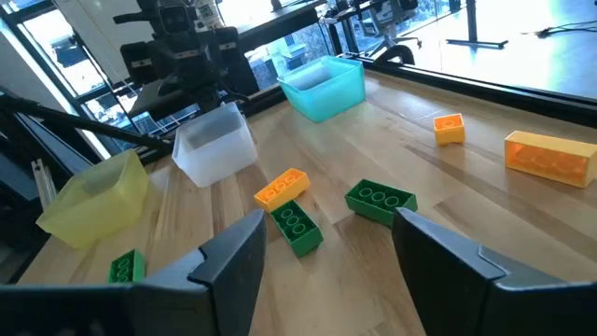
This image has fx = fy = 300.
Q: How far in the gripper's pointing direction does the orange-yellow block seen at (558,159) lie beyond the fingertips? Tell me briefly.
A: Around 14.6 centimetres forward.
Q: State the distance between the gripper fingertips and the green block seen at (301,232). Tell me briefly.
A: approx 19.1 centimetres
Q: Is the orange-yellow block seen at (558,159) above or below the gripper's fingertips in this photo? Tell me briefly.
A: The orange-yellow block seen at (558,159) appears above the gripper's fingertips in the photo.
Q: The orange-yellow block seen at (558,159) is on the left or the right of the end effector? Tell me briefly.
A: That's right.
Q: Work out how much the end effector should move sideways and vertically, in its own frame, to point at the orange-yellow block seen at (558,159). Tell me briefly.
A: The gripper should go 20.5 centimetres right and 2.5 centimetres down.
